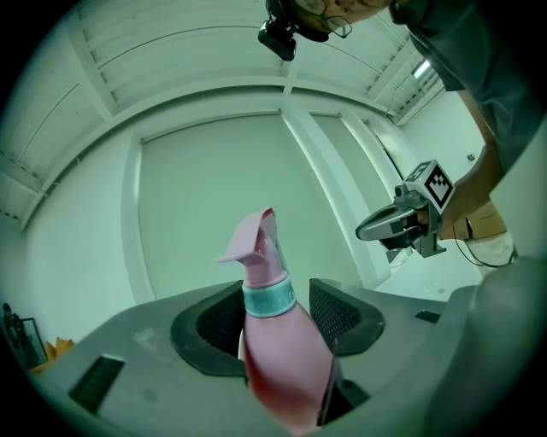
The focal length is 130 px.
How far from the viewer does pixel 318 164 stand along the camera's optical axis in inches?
42.28

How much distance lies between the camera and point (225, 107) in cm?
100.8

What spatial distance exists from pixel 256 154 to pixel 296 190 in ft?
1.524

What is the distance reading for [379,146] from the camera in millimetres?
1299

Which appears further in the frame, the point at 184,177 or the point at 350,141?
the point at 350,141

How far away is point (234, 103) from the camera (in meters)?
1.009

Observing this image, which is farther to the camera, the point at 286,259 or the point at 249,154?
the point at 249,154

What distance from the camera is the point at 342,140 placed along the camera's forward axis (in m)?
1.410

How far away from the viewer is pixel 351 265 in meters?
0.973

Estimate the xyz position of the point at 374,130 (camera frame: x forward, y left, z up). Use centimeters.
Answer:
(183.0, -192.6, 168.5)

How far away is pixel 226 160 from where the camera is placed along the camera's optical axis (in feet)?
3.198

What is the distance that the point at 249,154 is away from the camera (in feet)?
3.403

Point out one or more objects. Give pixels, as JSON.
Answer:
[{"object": "bottle", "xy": [278, 359]}]

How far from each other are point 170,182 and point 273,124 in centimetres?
114.9

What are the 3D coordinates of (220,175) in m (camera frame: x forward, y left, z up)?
(0.934, 0.417, 0.327)

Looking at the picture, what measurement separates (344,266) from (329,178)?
2.451 ft

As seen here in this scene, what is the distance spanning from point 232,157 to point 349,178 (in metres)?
1.007

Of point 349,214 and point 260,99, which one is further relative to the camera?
point 260,99
